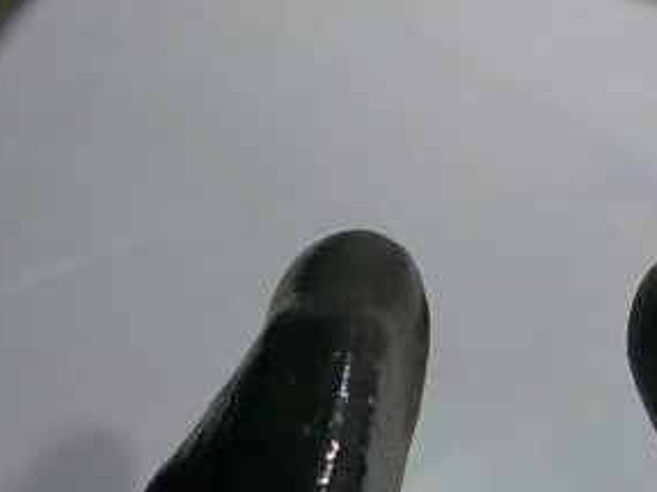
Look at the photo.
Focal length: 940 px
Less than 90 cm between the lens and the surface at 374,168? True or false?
true

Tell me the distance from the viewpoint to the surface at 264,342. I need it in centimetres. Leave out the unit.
7.7

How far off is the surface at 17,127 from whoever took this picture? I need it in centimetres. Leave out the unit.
34.4

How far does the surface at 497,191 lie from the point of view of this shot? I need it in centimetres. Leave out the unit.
38.1

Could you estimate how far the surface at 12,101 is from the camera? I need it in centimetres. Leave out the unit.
35.9

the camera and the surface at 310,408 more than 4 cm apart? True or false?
true

